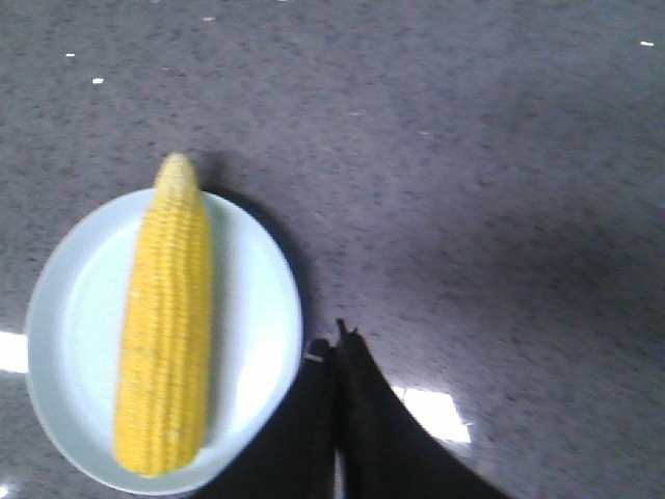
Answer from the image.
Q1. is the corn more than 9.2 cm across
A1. no

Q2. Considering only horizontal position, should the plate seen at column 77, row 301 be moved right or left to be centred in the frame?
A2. right

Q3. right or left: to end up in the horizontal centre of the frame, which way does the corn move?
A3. right

